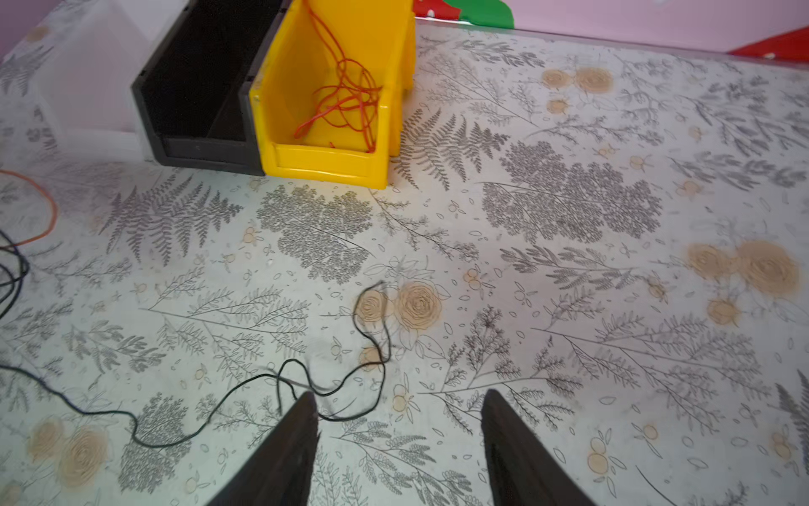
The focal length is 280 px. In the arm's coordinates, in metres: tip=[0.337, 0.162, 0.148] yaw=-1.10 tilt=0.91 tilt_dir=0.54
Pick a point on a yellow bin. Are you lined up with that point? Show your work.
Yellow bin: pixel (372, 27)
Going straight down, the gripper lands at: (414, 397)
Gap right in the image: about -0.031 m
Gap up in the image: about 0.329 m
Image right, in the arm's axes = (cos(yaw), sin(yaw)) = (cos(-1.10), sin(-1.10)) = (0.454, -0.891)
Image up, in the arm's axes = (-sin(yaw), cos(yaw)) = (0.891, 0.454)
Move = gap right * image right + gap up * image up = -0.031 * (0.454, -0.891) + 0.329 * (0.891, 0.454) = (0.279, 0.177) m
Target = tip + move = (0.337, 0.162) + (0.279, 0.177) = (0.616, 0.339) m
Distance to move = sqrt(0.279^2 + 0.177^2) = 0.330 m
Lined up (within 0.02 m)? 0.330 >= 0.02, so no
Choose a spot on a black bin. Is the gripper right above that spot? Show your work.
Black bin: pixel (192, 83)
Going straight down, the gripper lands at: (414, 397)
Gap right in the image: about -0.230 m
Gap up in the image: about 0.287 m
Image right, in the arm's axes = (cos(yaw), sin(yaw)) = (cos(-1.10), sin(-1.10)) = (0.454, -0.891)
Image up, in the arm's axes = (-sin(yaw), cos(yaw)) = (0.891, 0.454)
Move = gap right * image right + gap up * image up = -0.230 * (0.454, -0.891) + 0.287 * (0.891, 0.454) = (0.151, 0.335) m
Target = tip + move = (0.337, 0.162) + (0.151, 0.335) = (0.488, 0.497) m
Distance to move = sqrt(0.151^2 + 0.335^2) = 0.367 m
Lined up (within 0.02 m)? 0.367 >= 0.02, so no
